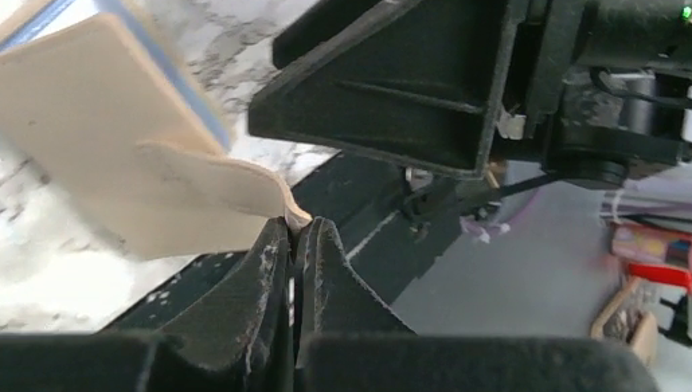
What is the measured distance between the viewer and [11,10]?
0.204 m

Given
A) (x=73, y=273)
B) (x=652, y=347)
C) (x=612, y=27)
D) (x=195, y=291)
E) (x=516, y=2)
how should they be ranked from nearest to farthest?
(x=516, y=2)
(x=612, y=27)
(x=73, y=273)
(x=195, y=291)
(x=652, y=347)

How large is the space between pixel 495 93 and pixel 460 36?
0.79 inches

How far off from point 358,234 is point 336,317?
288 mm

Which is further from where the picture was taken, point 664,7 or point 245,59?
point 245,59

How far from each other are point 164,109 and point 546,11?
4.81 inches

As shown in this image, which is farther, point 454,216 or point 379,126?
point 454,216

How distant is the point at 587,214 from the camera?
0.698 m

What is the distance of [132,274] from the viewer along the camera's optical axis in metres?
0.259

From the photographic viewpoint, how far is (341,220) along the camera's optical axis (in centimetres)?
36.2

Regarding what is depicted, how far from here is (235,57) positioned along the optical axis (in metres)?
0.284

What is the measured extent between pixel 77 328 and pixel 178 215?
6.9 cm

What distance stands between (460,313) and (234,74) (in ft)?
0.973

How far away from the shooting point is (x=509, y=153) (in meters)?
0.421

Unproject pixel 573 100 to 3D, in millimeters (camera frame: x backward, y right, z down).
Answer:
(-368, 144, -61)

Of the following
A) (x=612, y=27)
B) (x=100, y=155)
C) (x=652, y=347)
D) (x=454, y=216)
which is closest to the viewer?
(x=612, y=27)

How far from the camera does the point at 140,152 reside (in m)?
0.201

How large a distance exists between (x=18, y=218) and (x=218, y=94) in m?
0.105

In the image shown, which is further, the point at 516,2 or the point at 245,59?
the point at 245,59

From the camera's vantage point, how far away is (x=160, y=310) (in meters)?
0.273

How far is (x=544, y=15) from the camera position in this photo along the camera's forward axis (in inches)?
6.63

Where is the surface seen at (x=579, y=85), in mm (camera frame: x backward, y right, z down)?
(-365, 147, -70)

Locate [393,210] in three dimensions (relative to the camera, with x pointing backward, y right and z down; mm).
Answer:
(-396, 31, 9)
